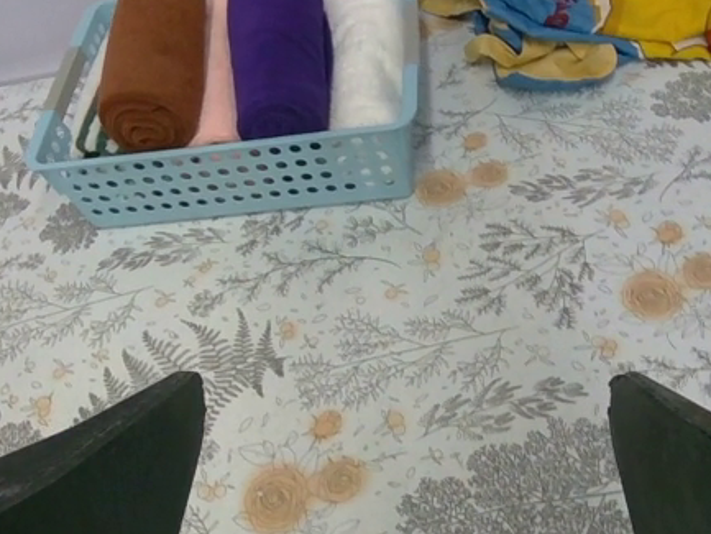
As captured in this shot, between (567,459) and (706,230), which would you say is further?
(706,230)

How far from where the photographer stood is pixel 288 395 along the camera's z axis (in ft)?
1.58

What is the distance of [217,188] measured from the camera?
556 mm

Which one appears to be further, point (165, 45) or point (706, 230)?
point (165, 45)

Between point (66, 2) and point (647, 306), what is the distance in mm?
610

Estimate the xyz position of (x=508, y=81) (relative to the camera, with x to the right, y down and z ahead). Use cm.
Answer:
(12.8, -15.4, 59.2)

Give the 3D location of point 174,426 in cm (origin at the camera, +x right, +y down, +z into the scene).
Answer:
(-3.3, 3.0, 13.3)

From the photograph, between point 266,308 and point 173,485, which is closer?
point 173,485

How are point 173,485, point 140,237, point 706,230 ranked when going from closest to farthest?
point 173,485, point 706,230, point 140,237

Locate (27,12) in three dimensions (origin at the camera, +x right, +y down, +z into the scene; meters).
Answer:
(-0.319, -0.248, 0.730)

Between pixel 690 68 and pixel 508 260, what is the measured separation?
246 mm

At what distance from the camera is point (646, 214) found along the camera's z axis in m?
0.51

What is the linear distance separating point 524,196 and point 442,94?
0.452 feet

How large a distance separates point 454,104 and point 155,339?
12.27 inches

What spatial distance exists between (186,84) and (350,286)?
18.7 cm

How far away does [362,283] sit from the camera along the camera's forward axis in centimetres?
52.4

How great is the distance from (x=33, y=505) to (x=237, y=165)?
1.512 feet

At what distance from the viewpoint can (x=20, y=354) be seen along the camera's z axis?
1.809ft

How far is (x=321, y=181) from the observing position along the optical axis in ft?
1.79

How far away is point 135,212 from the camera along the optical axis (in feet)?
1.93

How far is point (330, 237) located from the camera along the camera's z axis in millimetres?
555

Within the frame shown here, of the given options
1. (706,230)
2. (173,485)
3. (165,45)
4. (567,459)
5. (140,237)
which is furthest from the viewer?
(140,237)

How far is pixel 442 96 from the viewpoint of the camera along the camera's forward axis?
62.2cm
